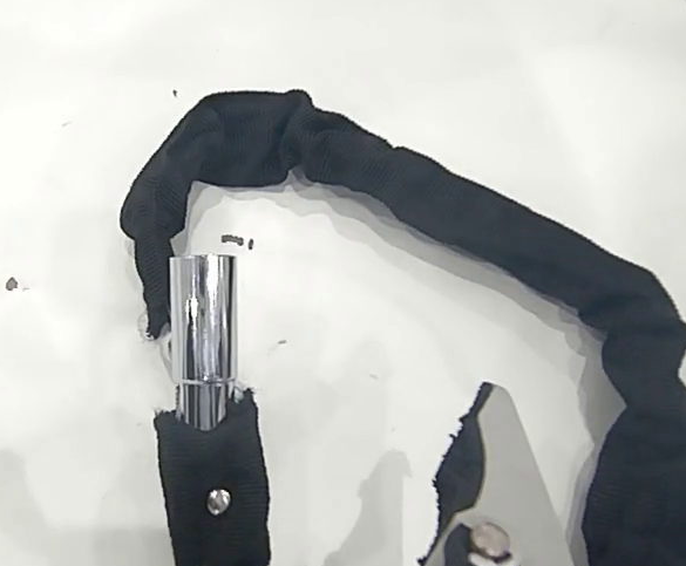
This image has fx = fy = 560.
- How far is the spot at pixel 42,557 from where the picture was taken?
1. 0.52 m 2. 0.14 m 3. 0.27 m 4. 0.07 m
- 2
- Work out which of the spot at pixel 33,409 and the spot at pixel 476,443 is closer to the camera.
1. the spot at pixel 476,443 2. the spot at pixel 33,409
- 1
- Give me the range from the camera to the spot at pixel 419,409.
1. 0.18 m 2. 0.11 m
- 1
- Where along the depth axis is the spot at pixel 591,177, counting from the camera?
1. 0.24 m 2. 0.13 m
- 1
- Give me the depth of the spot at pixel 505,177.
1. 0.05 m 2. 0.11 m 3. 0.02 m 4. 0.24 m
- 4
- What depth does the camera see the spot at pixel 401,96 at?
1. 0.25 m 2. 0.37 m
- 1
